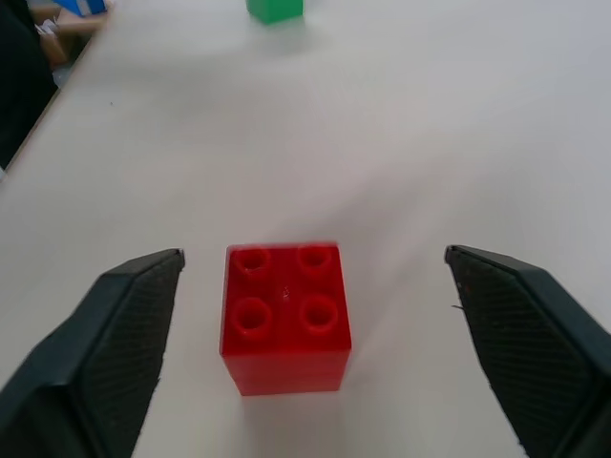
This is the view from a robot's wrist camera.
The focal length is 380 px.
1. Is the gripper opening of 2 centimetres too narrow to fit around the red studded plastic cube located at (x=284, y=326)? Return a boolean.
true
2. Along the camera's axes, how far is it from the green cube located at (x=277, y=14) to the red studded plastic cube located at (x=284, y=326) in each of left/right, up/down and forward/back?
right: 1.2 centimetres / down: 17.9 centimetres / back: 17.2 centimetres
